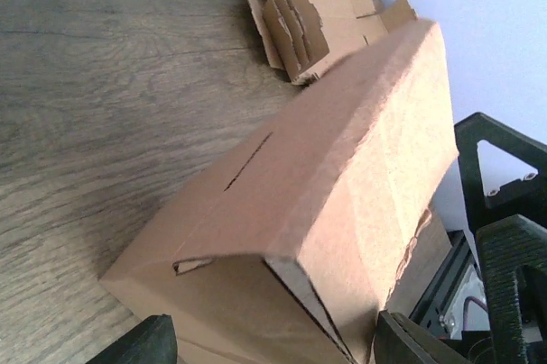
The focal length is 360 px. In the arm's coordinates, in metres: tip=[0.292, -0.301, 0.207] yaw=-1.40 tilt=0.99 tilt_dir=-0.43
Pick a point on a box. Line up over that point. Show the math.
Box: at (333, 209)
Going straight down, the gripper lands at: (85, 330)
Error right in the picture ≈ -0.001 m
Error up in the picture ≈ 0.030 m
Picture right, in the arm's axes = (cos(yaw), sin(yaw)) = (cos(-1.40), sin(-1.40)) = (0.170, -0.985)
Picture up, in the arm's axes = (-sin(yaw), cos(yaw)) = (0.985, 0.170)
Move = error right × picture right + error up × picture up = -0.001 × (0.170, -0.985) + 0.030 × (0.985, 0.170) = (0.029, 0.006) m
Goal = tip + move = (0.292, -0.301) + (0.029, 0.006) = (0.321, -0.295) m
Length of the move = √(0.029² + 0.006²) = 0.030 m
Lined up before moving (within 0.02 m)? 0.030 ≥ 0.02, so no
